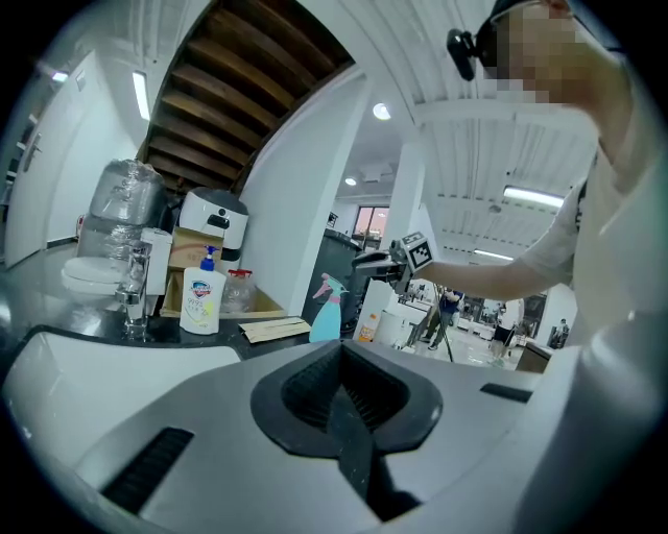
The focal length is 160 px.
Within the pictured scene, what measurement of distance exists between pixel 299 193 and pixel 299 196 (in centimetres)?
2.6

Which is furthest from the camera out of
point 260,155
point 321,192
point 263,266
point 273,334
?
point 260,155

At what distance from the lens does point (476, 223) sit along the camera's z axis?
286.7cm

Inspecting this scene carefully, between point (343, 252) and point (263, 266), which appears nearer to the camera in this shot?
point (263, 266)

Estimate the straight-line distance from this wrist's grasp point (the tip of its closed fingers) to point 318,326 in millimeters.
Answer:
320

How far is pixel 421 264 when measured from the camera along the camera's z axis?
0.351 meters

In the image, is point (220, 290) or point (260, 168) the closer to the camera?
point (220, 290)

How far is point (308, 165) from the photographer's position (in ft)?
3.128

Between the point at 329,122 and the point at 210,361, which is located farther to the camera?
the point at 329,122

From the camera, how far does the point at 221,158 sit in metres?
1.341

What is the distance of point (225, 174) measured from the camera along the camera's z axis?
1.512 m

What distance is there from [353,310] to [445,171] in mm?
2386

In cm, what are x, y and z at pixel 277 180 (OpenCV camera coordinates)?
(-50.6, -73.0, 120.3)

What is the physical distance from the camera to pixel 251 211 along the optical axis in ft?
4.739

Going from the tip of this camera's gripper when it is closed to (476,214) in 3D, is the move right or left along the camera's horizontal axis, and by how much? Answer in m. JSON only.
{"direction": "right", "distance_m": 2.881}

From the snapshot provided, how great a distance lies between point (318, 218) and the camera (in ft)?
2.687

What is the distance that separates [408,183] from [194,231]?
1.777 m

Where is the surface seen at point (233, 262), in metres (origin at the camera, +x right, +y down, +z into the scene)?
(-0.813, -0.032, 1.116)

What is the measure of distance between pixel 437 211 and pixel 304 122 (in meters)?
3.081

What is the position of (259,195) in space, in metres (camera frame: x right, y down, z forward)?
(-0.762, -0.703, 1.395)

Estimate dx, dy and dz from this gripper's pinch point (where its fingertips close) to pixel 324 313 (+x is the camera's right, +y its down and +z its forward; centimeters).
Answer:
(-4.1, 7.3, 30.2)

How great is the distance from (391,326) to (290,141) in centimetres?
180.6

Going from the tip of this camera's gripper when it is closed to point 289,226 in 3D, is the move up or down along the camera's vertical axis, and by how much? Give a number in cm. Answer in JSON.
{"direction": "up", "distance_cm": 29.6}

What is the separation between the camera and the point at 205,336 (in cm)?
27.3

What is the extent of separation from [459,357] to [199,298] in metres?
3.814

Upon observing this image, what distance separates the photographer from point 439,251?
4729 millimetres

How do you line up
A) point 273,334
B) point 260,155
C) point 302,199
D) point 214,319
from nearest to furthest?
1. point 214,319
2. point 273,334
3. point 302,199
4. point 260,155
